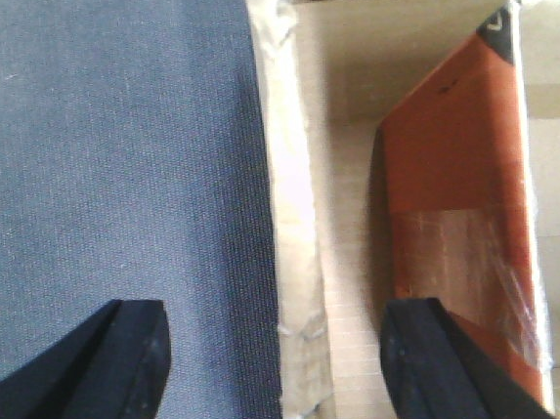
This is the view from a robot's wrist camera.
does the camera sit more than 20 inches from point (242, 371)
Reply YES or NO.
NO.
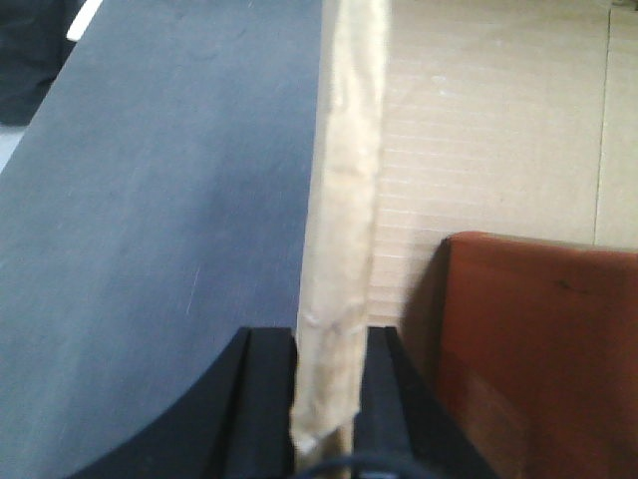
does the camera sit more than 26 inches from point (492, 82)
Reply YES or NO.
NO.
